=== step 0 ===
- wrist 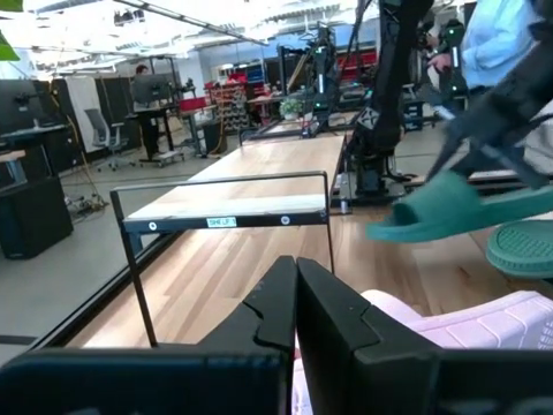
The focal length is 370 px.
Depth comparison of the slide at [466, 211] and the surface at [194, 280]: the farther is the surface at [194, 280].
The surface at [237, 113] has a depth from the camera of 4.46m.
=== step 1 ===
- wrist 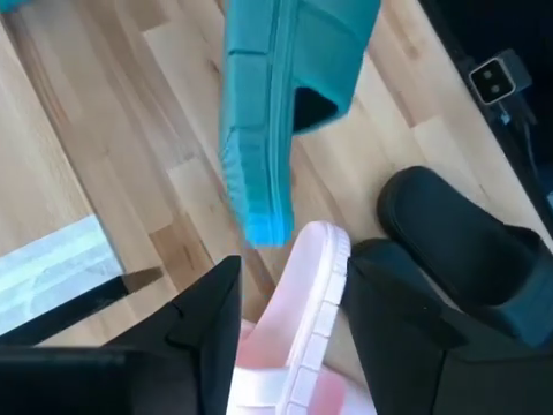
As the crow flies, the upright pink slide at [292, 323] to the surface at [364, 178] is 0.19m.
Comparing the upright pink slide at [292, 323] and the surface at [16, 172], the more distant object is the surface at [16, 172].
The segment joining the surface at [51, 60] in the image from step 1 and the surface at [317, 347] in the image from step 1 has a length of 0.37m.
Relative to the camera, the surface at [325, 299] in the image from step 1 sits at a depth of 0.29m.
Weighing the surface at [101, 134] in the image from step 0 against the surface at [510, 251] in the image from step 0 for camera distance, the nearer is the surface at [510, 251] in the image from step 0.
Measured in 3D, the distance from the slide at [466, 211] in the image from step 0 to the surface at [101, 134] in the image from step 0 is 4.53m.
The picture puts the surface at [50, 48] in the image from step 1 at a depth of 0.37m.
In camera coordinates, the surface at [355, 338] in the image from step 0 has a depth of 0.06m.
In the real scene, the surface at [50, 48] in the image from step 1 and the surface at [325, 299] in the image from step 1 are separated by 0.36m, point to point.
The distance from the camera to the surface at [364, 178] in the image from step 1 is 0.42m.
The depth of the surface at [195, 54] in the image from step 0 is 4.45m.
